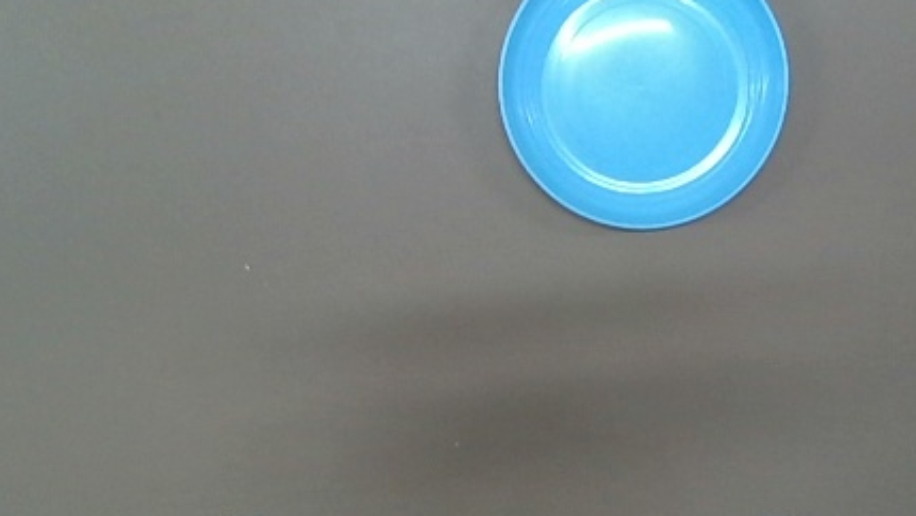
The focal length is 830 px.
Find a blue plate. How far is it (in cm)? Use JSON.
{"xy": [642, 67], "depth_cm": 57.5}
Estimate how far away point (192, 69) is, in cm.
57.7
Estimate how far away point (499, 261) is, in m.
0.599
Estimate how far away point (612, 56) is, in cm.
57.3
